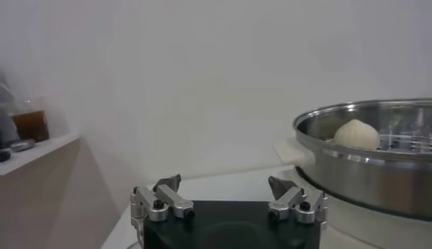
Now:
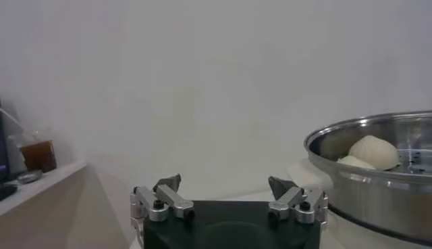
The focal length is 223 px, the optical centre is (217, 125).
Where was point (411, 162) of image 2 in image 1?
[390, 146]
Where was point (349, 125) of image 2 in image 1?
[337, 109]
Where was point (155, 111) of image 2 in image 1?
[150, 87]
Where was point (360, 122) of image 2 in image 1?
[348, 107]
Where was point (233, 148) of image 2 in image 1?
[225, 127]
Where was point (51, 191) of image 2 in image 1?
[44, 162]
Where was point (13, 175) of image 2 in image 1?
[6, 143]
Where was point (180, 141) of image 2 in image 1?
[173, 118]
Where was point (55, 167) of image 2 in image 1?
[48, 137]
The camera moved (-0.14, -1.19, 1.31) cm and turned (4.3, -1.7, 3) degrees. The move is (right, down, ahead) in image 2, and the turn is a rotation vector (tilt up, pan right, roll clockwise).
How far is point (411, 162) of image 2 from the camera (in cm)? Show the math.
In image 1: (390, 146)
Lens distortion: small
With the camera's turn undone = (390, 146) rotated by (-4.3, 1.7, -3) degrees = (404, 154)
Shift in y = 154 − 162 = -8 px, too small to triangulate
Depth ≈ 39.4 cm
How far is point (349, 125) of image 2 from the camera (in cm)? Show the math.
In image 1: (337, 109)
Lens distortion: small
With the camera's turn undone = (337, 109) rotated by (-4.3, 1.7, -3) degrees = (345, 119)
Shift in y = 119 − 125 = -6 px, too small to triangulate
Depth ≈ 44.2 cm
